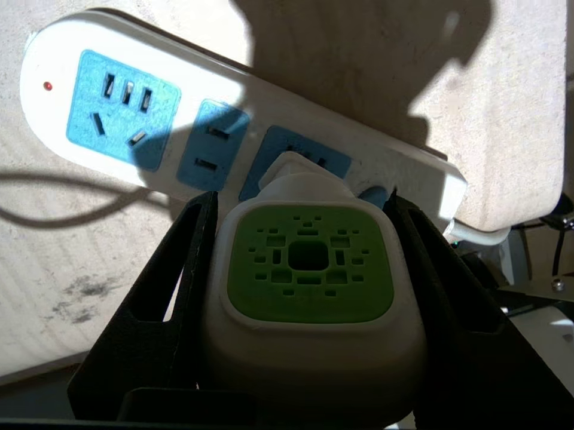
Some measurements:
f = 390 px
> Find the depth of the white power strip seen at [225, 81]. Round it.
~14 centimetres
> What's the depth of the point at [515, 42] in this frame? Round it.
~17 centimetres
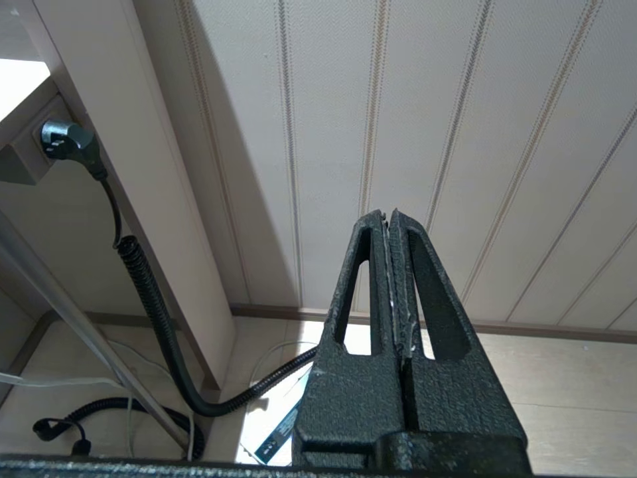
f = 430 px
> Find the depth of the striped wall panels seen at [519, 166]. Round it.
~74 centimetres
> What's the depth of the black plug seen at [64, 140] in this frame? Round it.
~42 centimetres
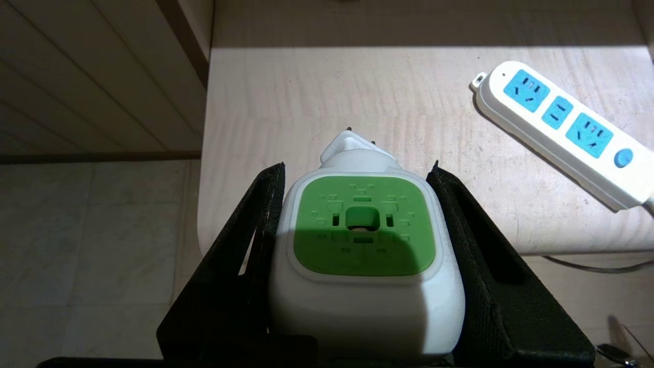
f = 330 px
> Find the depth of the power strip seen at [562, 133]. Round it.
~30 centimetres
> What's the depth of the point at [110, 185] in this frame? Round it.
~118 centimetres
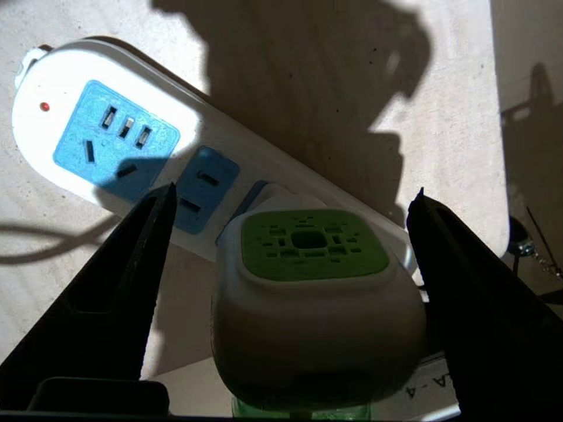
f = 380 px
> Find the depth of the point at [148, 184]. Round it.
~16 centimetres
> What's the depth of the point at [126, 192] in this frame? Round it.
~16 centimetres
